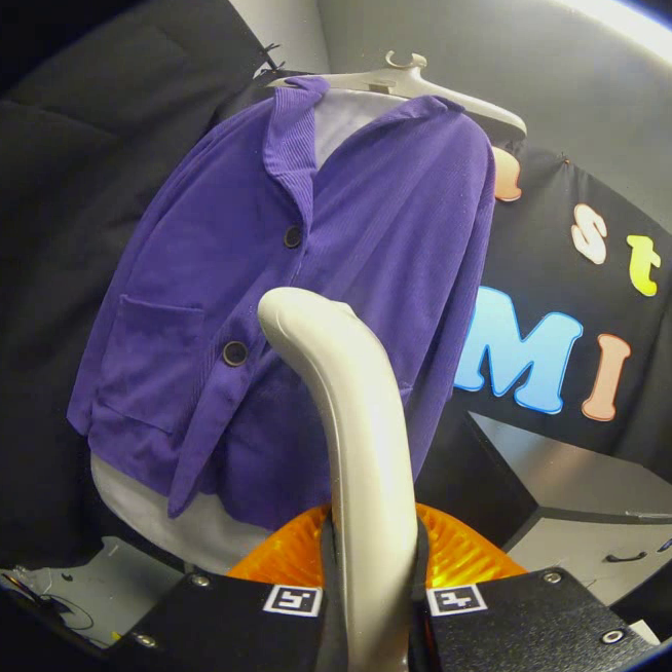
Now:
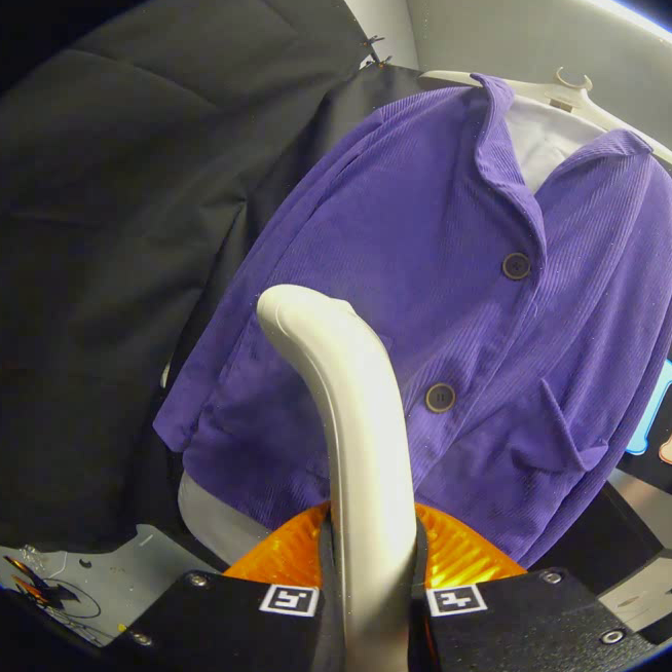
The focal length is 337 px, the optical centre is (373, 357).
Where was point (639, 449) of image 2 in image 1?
[553, 408]
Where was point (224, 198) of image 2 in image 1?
[124, 217]
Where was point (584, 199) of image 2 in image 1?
[366, 167]
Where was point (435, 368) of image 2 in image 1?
[227, 328]
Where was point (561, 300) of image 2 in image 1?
[335, 258]
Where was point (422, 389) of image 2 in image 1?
[219, 347]
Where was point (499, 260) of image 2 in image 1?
[282, 234]
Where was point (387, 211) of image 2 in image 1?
[204, 213]
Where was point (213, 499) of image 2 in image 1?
[113, 470]
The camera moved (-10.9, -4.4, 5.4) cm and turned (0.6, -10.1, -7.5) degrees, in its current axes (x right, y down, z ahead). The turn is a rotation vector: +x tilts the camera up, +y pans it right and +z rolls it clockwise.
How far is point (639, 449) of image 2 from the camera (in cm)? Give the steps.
Same point in image 1: (553, 408)
Lens distortion: too large to triangulate
Depth by eye: about 65.2 cm
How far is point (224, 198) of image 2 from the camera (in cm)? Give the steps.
Same point in image 1: (124, 217)
Lens distortion: too large to triangulate
Depth by eye: about 61.4 cm
